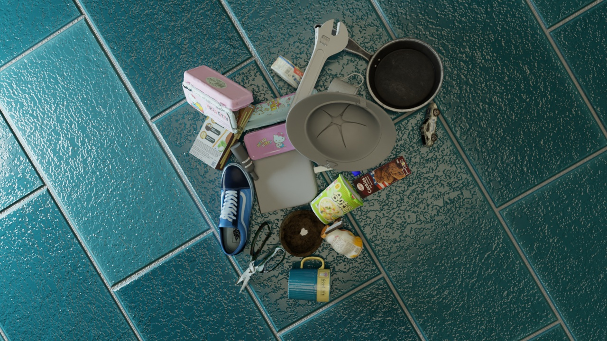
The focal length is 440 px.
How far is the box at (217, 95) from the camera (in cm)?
109.3
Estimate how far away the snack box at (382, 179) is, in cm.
112.4
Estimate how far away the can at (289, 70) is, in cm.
109.8
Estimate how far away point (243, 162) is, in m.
1.096
